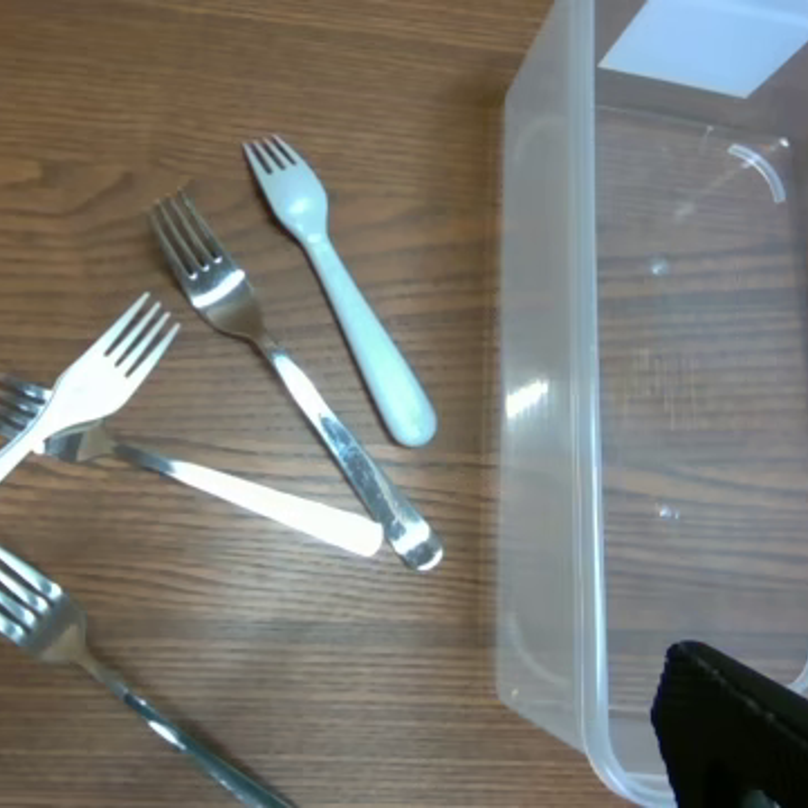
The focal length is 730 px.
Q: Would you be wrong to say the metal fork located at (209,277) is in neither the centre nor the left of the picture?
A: Yes.
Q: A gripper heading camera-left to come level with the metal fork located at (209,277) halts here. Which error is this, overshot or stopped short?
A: Stopped short.
